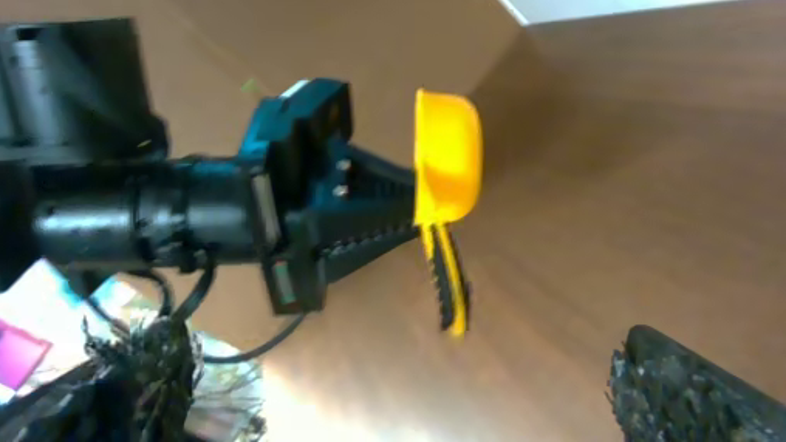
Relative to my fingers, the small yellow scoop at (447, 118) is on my right.
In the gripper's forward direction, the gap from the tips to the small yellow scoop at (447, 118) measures fourteen centimetres.
